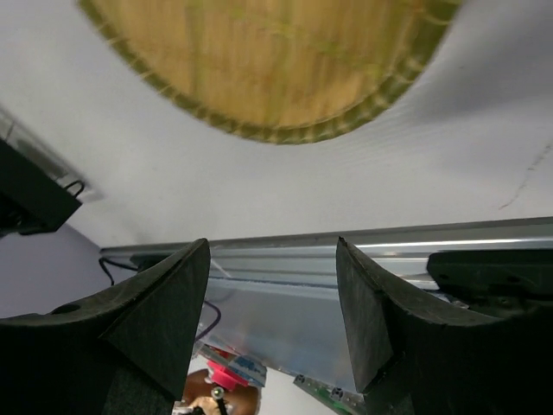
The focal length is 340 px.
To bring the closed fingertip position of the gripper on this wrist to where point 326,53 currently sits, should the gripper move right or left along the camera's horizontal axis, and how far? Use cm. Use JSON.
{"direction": "right", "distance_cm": 2.3}

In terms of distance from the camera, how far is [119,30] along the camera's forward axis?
17.4 cm

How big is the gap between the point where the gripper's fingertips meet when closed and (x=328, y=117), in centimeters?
6.5

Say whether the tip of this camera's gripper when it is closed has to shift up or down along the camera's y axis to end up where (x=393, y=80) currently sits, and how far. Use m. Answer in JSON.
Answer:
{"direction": "up", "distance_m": 0.065}

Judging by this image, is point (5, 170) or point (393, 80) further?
point (5, 170)

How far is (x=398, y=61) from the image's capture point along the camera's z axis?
0.122 meters

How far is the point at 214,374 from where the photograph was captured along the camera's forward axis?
4.849ft

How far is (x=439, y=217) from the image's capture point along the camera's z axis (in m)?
0.200

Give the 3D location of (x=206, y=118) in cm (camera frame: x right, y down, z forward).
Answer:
(-4.3, -4.9, 19.1)

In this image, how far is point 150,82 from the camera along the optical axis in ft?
0.618

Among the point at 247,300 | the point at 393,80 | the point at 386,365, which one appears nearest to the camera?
the point at 386,365

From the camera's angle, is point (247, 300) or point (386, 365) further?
point (247, 300)

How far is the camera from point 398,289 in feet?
0.296

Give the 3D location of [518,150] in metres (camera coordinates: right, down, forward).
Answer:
(0.102, -0.024, 0.146)

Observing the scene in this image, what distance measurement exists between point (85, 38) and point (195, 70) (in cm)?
10.3

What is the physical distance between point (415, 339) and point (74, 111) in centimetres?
34.9

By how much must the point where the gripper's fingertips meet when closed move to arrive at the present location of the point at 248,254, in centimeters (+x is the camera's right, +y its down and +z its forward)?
(-3.3, 3.6, 23.3)

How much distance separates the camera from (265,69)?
0.524ft

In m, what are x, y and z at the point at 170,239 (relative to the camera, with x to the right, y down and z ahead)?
(-0.159, 0.047, 0.481)

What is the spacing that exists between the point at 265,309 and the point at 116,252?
1.259ft

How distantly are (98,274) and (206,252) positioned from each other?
2.627 ft

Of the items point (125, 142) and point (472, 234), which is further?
point (125, 142)

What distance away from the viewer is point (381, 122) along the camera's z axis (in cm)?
16.7

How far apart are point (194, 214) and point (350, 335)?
0.282 metres

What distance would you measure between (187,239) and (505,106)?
1.272 feet

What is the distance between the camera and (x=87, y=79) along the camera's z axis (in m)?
0.259

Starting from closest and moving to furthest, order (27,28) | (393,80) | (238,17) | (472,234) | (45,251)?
(393,80) < (238,17) < (472,234) < (27,28) < (45,251)
